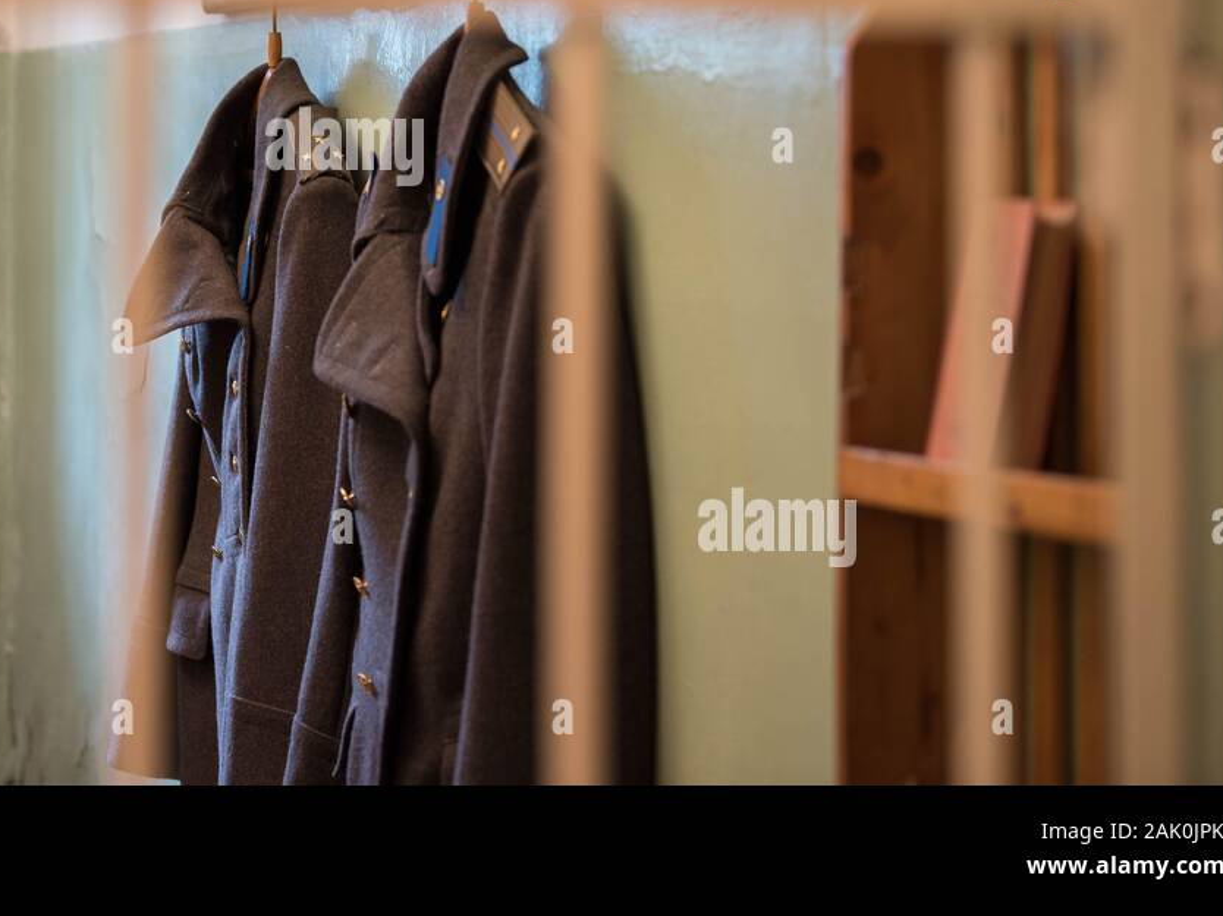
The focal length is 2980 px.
What is the distance between the camera and the military overcoat at x=458, y=465? Don't use digits.
=> nine feet
Give me the depth of the overcoat collar at x=409, y=238. Don't use digits.
=> nine feet
